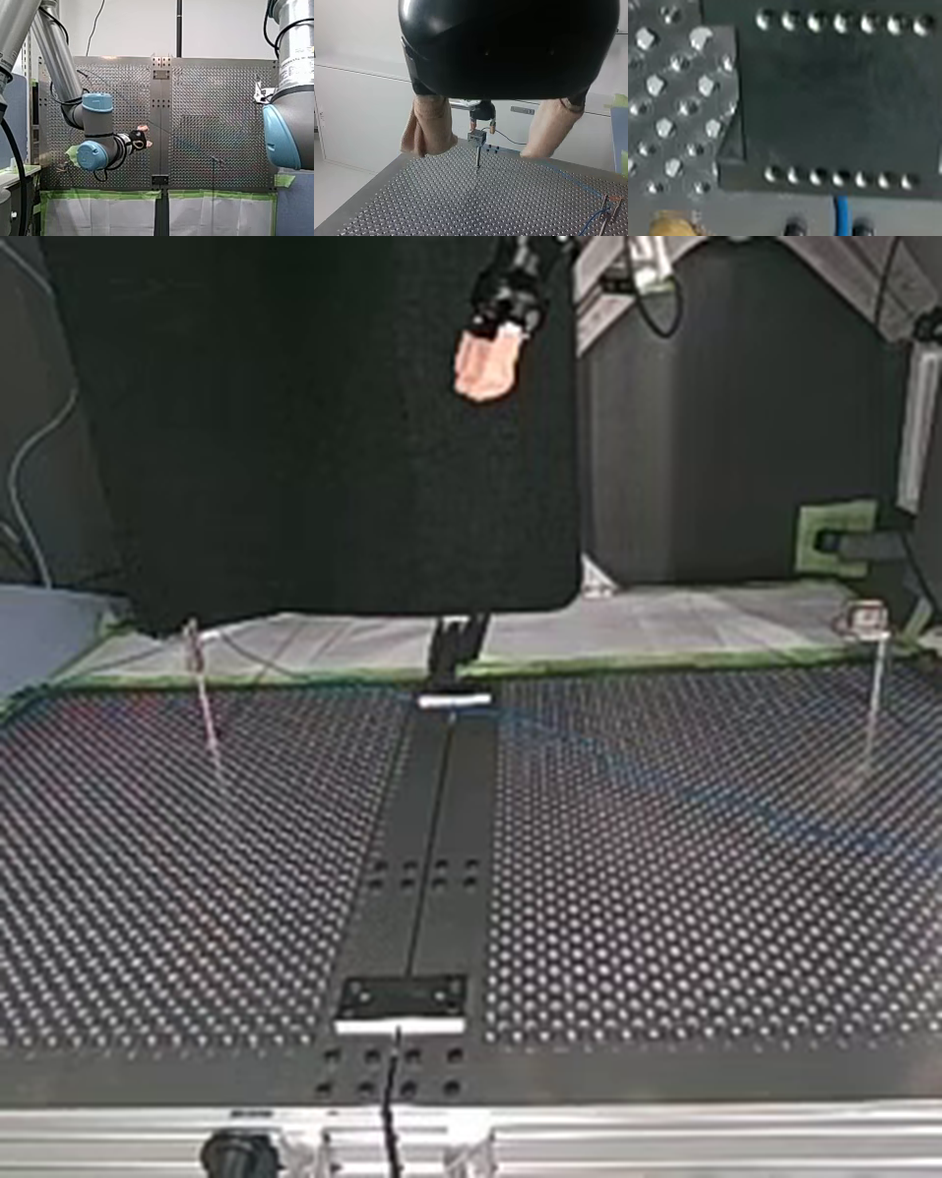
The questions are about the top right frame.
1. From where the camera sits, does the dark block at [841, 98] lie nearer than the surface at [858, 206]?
Yes
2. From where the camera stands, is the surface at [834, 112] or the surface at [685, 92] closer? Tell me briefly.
The surface at [834, 112] sits closer.
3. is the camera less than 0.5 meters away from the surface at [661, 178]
Yes
